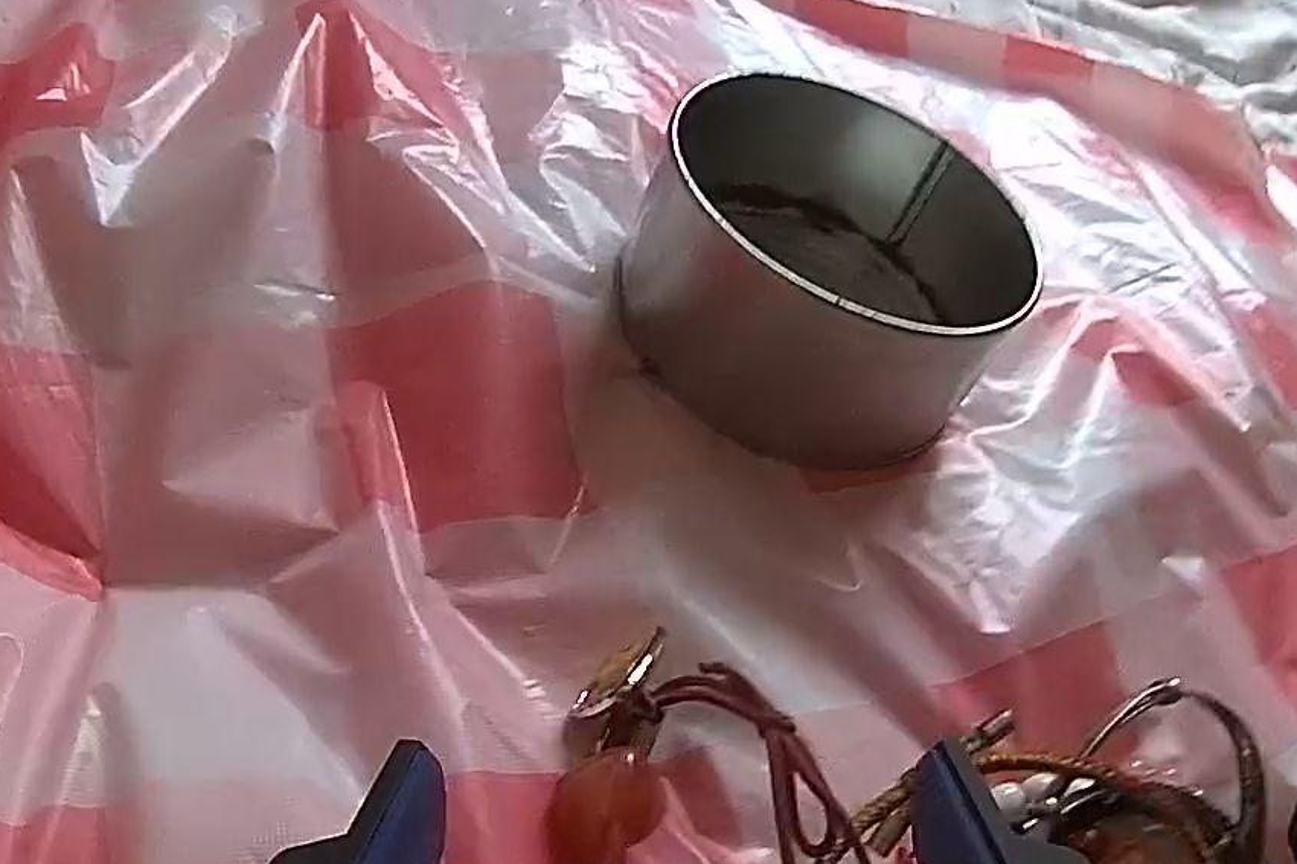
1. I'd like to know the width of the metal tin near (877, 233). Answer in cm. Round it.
8
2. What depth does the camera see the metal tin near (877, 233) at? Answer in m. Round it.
0.27
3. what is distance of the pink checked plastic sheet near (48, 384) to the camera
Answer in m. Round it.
0.16
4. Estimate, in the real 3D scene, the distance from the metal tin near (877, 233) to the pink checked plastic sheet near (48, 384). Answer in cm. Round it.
23
